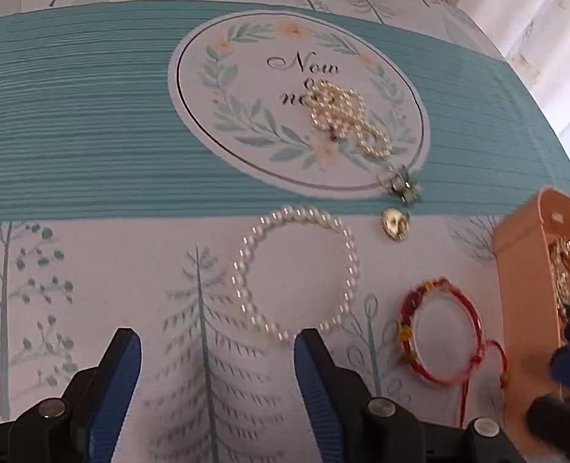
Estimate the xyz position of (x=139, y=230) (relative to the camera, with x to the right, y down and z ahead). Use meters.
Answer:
(-0.075, -0.001, 0.182)

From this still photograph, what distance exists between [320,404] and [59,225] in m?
0.159

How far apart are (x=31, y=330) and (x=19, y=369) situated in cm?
2.1

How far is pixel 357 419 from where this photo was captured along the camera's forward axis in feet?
0.265

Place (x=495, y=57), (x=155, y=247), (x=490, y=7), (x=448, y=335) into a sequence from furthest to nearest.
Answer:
(x=490, y=7), (x=495, y=57), (x=448, y=335), (x=155, y=247)

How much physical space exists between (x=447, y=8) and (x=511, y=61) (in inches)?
7.24

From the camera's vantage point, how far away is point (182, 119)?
0.221 metres

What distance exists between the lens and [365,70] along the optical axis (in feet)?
0.958

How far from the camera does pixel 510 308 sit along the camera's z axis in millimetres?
212

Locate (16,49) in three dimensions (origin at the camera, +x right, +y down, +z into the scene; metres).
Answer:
(-0.214, -0.155, 0.219)

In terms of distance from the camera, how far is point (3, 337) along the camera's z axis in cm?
13.7

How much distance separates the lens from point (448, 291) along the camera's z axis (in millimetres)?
211

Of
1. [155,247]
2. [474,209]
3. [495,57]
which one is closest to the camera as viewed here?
[155,247]

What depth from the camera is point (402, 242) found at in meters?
0.220

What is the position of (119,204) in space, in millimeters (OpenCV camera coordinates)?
(-88, -15, 185)

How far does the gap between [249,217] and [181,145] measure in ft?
0.202

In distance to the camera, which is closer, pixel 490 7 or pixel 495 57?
pixel 495 57

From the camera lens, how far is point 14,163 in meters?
0.178

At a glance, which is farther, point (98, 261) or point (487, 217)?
point (487, 217)

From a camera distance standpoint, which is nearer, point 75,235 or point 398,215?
point 75,235

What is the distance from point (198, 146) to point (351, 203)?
9.8cm

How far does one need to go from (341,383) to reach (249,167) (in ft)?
0.490

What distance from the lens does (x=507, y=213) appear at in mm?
263
